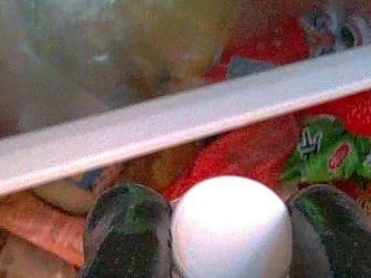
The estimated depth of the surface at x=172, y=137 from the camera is 27.4 cm.
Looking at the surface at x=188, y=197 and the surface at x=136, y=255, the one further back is the surface at x=188, y=197.
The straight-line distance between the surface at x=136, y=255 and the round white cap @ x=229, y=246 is 2.6 cm.
